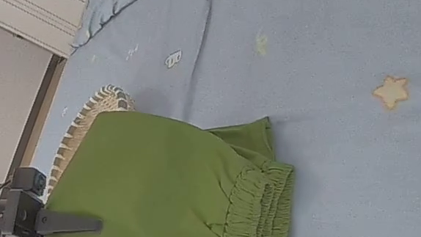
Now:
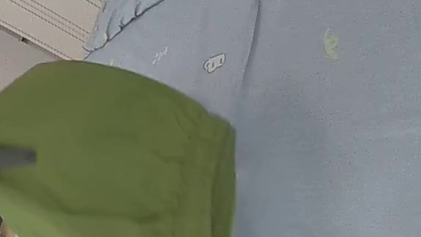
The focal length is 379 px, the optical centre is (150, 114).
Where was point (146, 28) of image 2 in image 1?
[122, 26]
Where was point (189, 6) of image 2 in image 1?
[157, 6]
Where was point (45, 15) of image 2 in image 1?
[35, 13]
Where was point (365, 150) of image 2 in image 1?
[278, 134]
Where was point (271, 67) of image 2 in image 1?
[215, 63]
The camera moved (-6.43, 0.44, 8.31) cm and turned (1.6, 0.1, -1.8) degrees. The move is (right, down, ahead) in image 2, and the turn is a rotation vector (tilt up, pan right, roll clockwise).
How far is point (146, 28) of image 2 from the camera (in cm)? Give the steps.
Same point in image 1: (122, 26)
Lens distortion: small
Without the rotation = (122, 26) rotated by (-1.6, -0.1, 1.8) degrees = (124, 36)
Parallax in x = 124 - 146 = -22 px
Pixels from centre = 124 - 150 = -26 px
Depth = (focal length * move right - pixels from centre * move ahead) / parallax = (379 * (-6.43) - (-26) * 8.31) / (-22) = (-2436.97 - (-216.06)) / (-22) = -2220.91 / (-22) = 101.0 cm
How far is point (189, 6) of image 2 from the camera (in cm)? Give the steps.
Same point in image 1: (157, 6)
Lens distortion: small
Without the rotation = (157, 6) rotated by (-1.6, -0.1, 1.8) degrees = (159, 18)
Parallax in x = 159 - 189 = -30 px
Pixels from centre = 159 - 150 = 9 px
Depth = (focal length * move right - pixels from centre * move ahead) / parallax = (379 * (-6.43) - 9 * 8.31) / (-30) = (-2436.97 - 74.79) / (-30) = -2511.76 / (-30) = 83.7 cm
